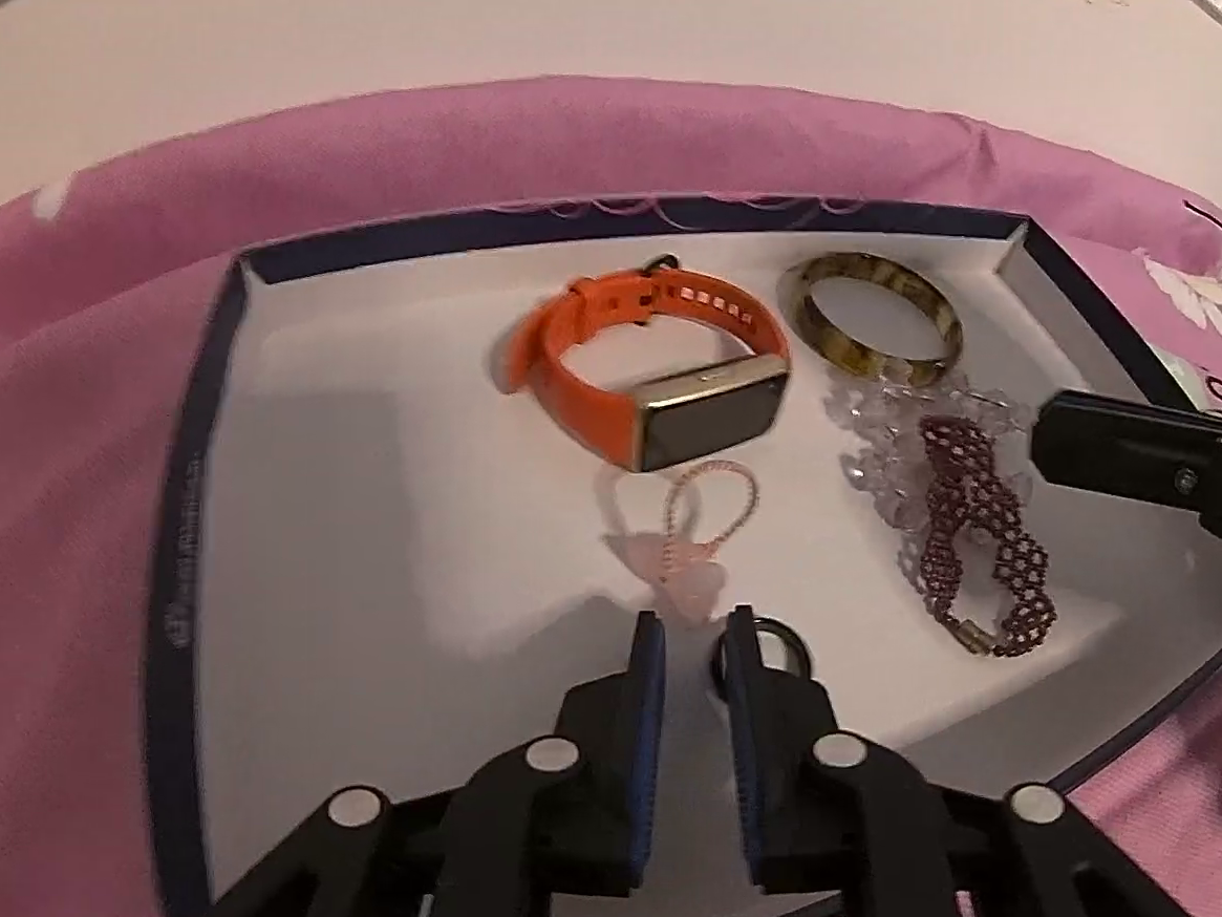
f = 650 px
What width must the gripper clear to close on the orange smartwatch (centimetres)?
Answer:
6.5 cm
